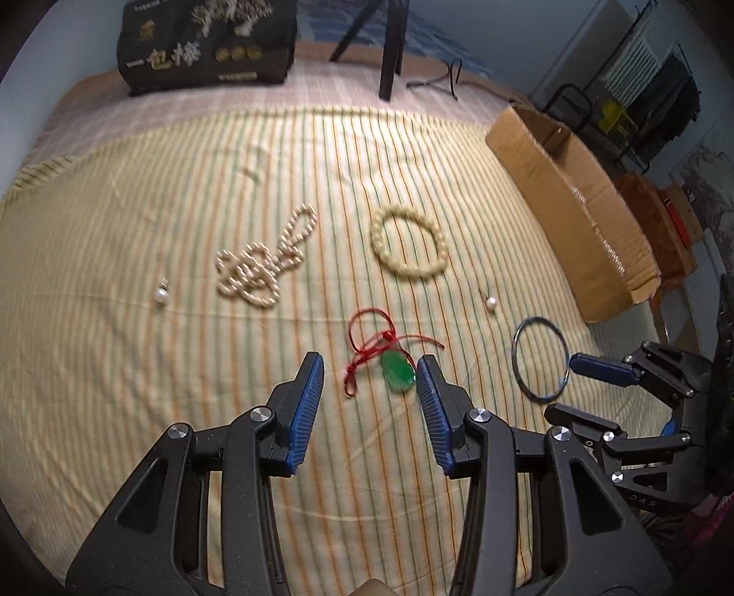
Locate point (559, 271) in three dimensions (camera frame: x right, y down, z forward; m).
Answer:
(0.194, -0.019, 0.238)

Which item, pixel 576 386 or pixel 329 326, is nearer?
pixel 329 326

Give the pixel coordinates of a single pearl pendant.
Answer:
[162, 293]

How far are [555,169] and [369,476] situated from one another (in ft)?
0.95

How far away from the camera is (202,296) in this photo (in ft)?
0.48

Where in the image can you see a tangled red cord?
(367, 348)

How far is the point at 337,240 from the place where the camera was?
185mm

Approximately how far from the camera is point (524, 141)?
9.23 inches

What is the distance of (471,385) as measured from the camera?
167 millimetres

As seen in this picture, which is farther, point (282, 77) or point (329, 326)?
point (282, 77)

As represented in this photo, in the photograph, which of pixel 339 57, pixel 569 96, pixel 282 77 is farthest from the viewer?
pixel 569 96

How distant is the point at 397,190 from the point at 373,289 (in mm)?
94

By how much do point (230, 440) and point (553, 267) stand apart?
0.29 meters

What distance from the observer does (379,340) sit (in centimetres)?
16.5

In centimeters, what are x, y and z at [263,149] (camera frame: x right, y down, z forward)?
(-8.7, -11.6, 20.3)

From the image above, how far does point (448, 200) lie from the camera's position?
9.04 inches

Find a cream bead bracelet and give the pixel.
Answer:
[408,242]

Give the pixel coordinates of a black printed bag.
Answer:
(206, 44)

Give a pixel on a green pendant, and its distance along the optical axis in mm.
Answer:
[397,374], 159 mm

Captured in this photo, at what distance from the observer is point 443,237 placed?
0.675ft

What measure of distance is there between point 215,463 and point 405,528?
0.13 meters

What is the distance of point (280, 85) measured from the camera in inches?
10.13
